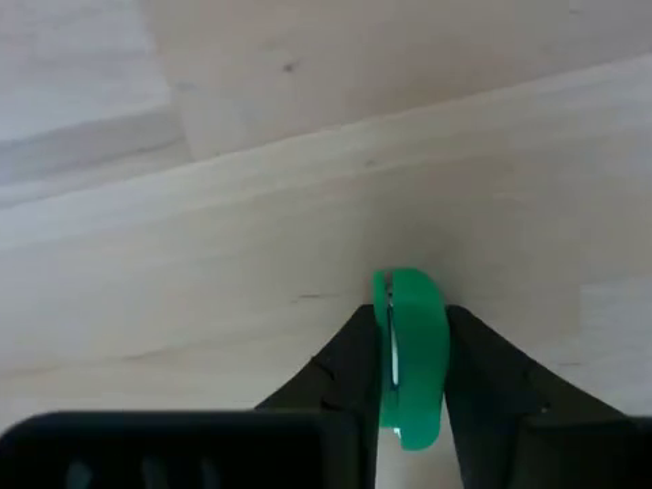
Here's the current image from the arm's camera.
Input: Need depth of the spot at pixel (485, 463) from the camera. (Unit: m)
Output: around 0.067 m
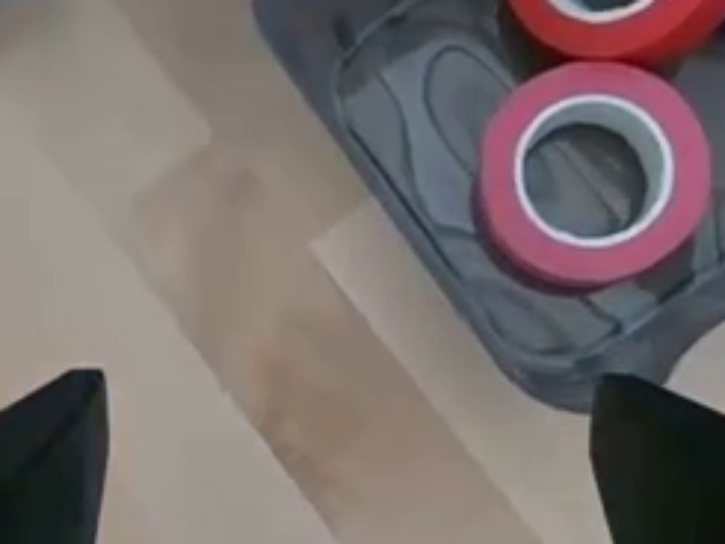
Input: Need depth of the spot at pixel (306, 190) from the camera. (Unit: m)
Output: around 0.307 m
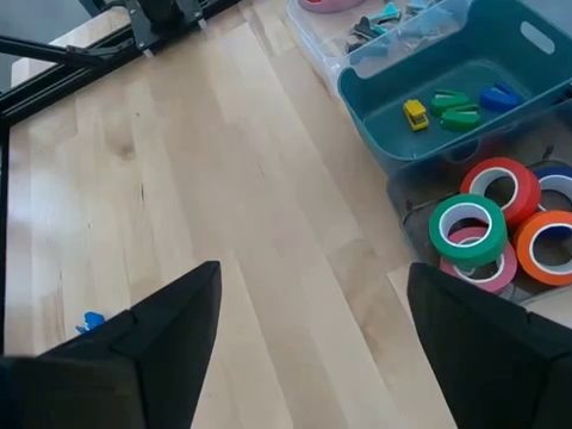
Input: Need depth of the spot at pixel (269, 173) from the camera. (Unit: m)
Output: around 0.488 m
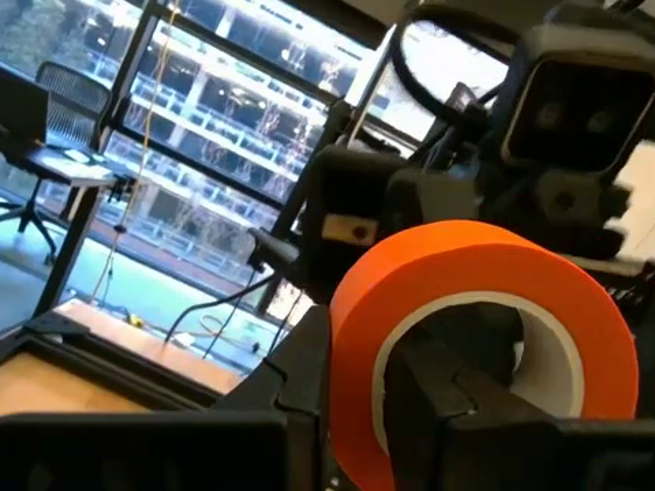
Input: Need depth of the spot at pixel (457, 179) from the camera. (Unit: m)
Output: around 0.158 m
